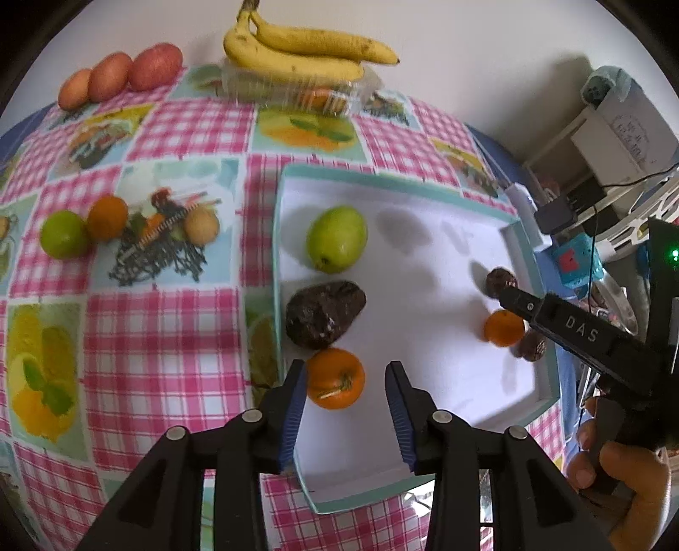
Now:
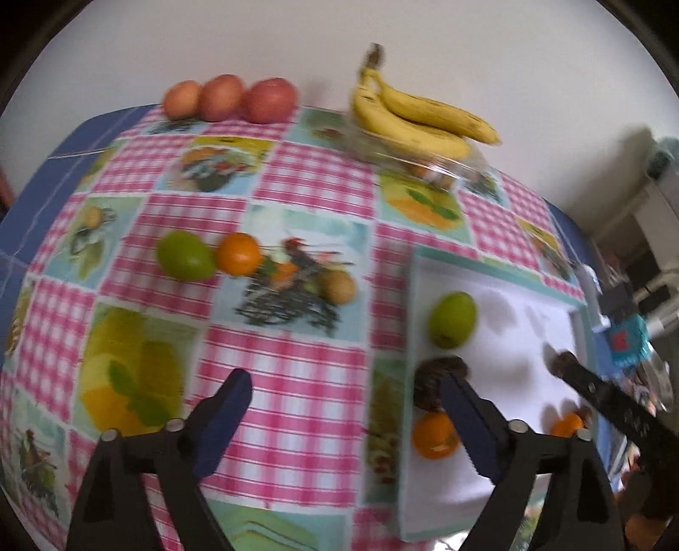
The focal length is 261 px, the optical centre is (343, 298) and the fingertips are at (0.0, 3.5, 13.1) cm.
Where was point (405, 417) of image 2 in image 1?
[279, 357]
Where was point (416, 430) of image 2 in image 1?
[305, 374]
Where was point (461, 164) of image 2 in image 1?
[351, 85]
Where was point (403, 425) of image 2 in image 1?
[276, 370]
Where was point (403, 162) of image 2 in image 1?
[284, 94]
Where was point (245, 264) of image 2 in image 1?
[111, 225]
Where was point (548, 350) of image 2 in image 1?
[477, 268]
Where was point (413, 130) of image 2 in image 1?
[295, 59]
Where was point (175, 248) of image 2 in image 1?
[53, 229]
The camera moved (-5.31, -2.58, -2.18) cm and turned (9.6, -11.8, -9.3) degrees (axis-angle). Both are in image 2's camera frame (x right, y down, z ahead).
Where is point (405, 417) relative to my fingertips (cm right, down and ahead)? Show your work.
Same point in image 1: (279, 357)
Lens distortion: too large to triangulate
Depth ≈ 15.3 cm
Right of the camera ≈ 4.0 cm
Down from the camera ≈ 7.7 cm
From the fingertips = (right, down, depth) - fingertips = (4.0, 7.7, 15.3) - (0.0, 3.5, 13.1) = (4.0, 4.2, 2.2) cm
If I closed now, would that point be between the fingertips? no
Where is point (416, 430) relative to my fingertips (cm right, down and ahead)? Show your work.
Same point in image 1: (305, 374)
Lens distortion: too large to triangulate
Depth ≈ 15.9 cm
Right of the camera ≈ 5.0 cm
Down from the camera ≈ 9.1 cm
From the fingertips = (right, down, depth) - fingertips = (5.0, 9.1, 15.9) - (0.0, 3.5, 13.1) = (5.0, 5.6, 2.8) cm
If I closed now, would that point be between the fingertips? no
